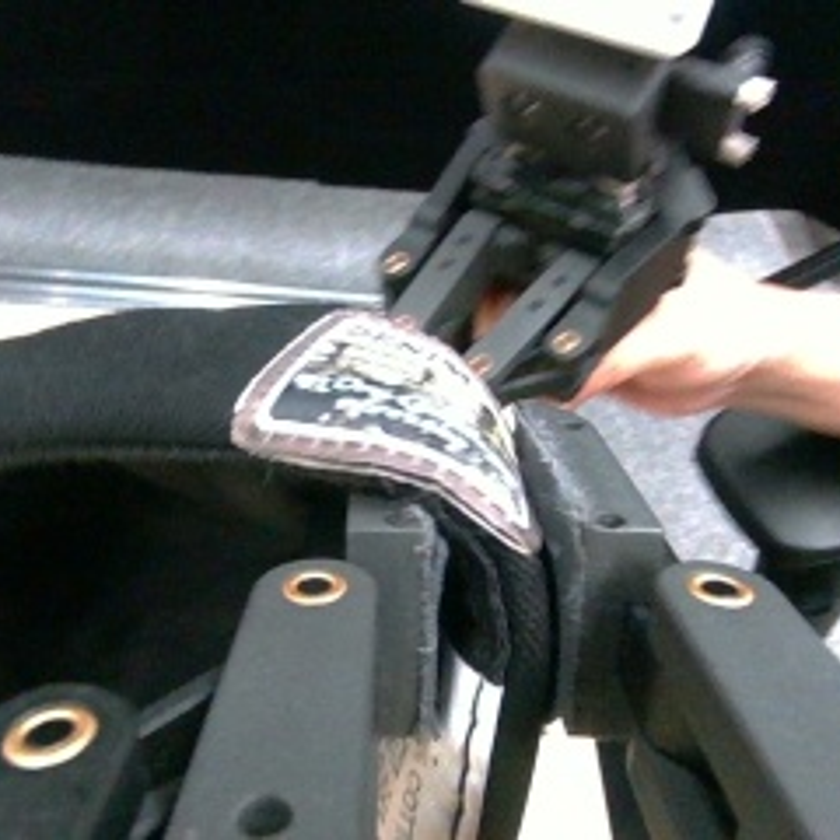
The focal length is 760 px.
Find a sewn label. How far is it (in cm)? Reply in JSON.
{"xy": [369, 404], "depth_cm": 8.7}
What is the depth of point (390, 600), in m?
0.079
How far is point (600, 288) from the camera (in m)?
0.193
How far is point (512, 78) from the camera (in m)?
0.175
